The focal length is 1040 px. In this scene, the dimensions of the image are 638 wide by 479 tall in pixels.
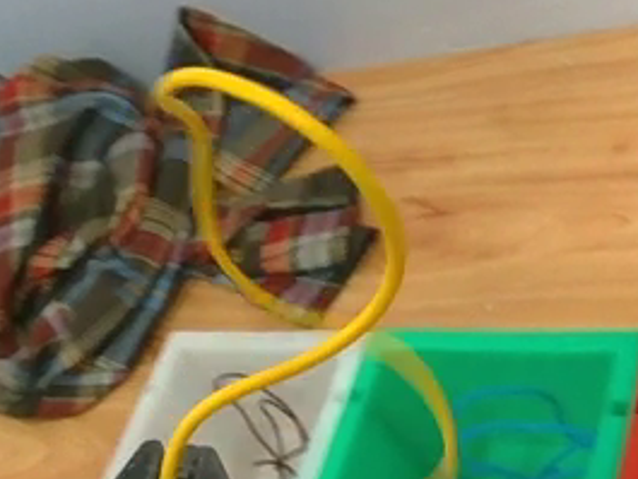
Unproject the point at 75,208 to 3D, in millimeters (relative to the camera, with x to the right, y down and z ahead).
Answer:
(-175, -22, 731)

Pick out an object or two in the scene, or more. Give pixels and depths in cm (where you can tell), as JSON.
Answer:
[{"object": "green bin", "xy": [511, 347], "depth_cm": 42.0}, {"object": "yellow cable", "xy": [393, 246]}]

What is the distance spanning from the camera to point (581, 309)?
517 millimetres

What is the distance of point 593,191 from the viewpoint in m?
0.565

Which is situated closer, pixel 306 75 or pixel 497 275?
pixel 497 275

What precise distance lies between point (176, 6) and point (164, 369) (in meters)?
0.343

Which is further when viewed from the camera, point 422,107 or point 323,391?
point 422,107

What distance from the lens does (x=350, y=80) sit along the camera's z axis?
0.740 m

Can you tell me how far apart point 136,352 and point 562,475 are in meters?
0.294

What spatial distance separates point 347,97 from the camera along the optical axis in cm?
71.4

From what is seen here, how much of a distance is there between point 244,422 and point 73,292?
18.5cm

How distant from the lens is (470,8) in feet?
2.198

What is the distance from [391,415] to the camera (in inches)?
17.82

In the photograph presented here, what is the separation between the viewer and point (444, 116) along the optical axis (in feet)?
2.179

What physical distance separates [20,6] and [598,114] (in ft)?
1.553

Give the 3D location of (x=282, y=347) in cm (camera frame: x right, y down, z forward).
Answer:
(-1.8, 5.2, 48.6)

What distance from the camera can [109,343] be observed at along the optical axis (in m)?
0.650

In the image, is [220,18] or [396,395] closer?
[396,395]
